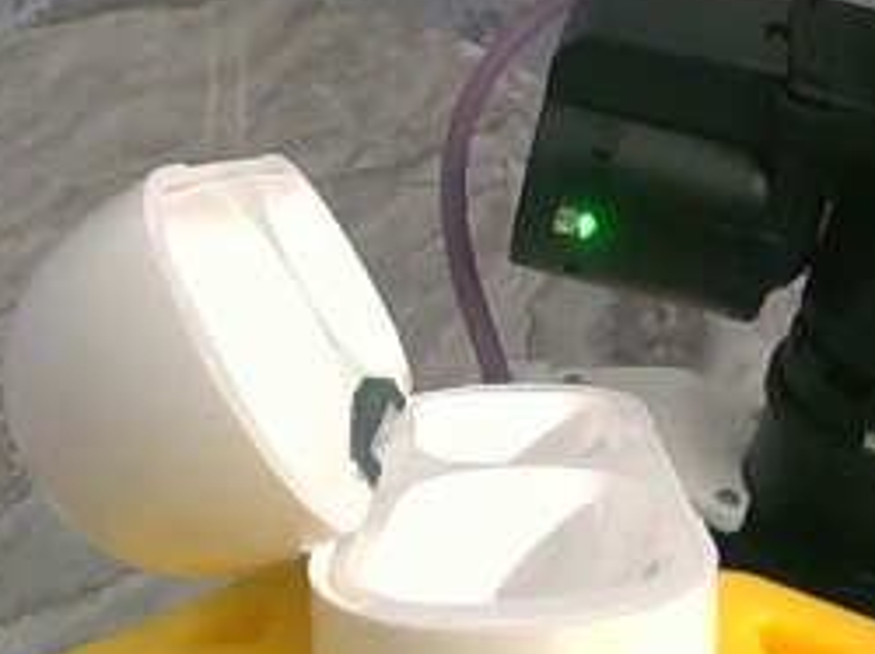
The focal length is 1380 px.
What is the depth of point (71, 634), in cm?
42.1
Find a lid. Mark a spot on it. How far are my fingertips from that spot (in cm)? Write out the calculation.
Where the fingertips would meet: pixel (500, 649), depth ≈ 9.3 cm
Lid: pixel (204, 347), depth ≈ 7.3 cm
Ahead = object depth - fingertip depth = 7.3 - 9.3 = -2.0 cm
Right of the fingertips ≈ -1.6 cm
Down from the fingertips ≈ -2.3 cm
Distance = √(ahead² + right² + down²) = √((-2.0)² + (-1.6)² + (-2.3)²) = 3.4 cm
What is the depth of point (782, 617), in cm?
7.8
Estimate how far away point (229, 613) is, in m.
0.08
